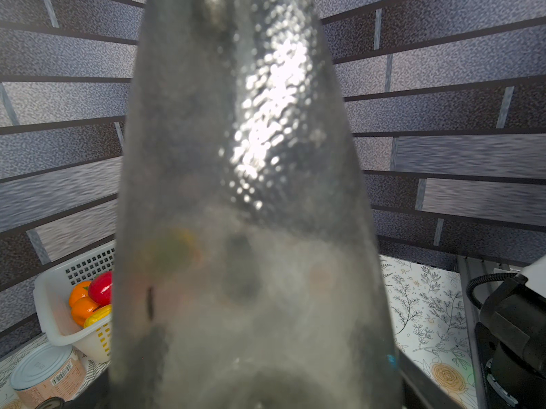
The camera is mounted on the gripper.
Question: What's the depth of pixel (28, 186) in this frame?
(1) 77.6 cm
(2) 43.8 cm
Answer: (2) 43.8 cm

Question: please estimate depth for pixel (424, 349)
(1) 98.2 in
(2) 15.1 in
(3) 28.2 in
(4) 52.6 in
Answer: (2) 15.1 in

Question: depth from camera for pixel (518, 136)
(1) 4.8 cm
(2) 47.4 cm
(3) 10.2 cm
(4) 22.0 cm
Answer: (2) 47.4 cm

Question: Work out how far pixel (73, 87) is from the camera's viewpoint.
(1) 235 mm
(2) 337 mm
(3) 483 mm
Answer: (3) 483 mm

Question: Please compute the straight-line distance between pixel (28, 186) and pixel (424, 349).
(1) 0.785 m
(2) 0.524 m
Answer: (1) 0.785 m

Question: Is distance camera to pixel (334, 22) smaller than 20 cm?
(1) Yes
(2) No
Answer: (2) No

